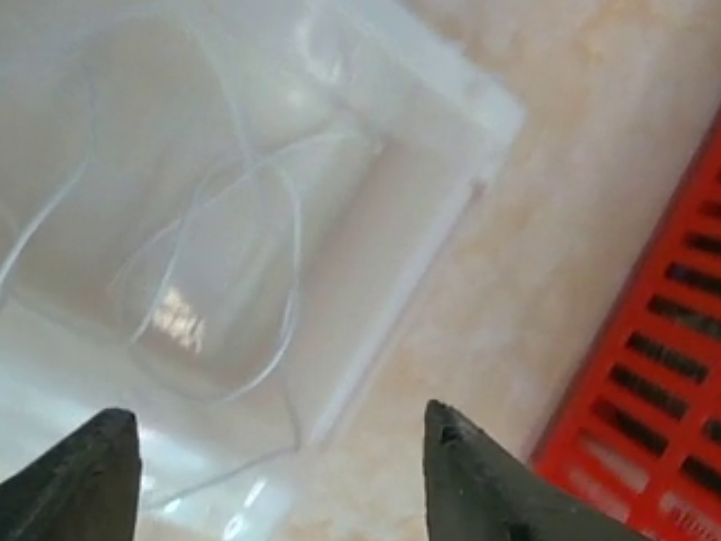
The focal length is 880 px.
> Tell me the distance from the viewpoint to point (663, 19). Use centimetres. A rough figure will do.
~34 cm
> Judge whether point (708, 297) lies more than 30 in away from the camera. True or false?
False
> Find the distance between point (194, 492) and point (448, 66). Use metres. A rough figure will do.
~0.12 m
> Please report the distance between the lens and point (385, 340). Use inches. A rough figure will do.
~10 in
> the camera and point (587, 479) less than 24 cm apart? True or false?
False
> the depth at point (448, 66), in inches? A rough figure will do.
~8 in
